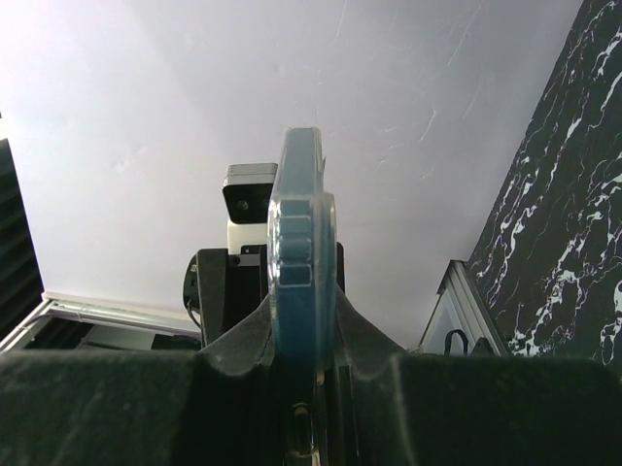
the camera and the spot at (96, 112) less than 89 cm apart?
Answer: Yes
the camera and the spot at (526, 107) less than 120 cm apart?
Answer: Yes
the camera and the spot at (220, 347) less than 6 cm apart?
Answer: No
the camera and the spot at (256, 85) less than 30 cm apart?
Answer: No
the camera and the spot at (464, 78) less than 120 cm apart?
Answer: Yes
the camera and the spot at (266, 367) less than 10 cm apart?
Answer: Yes
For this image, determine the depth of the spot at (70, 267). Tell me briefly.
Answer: 90.8 cm from the camera.
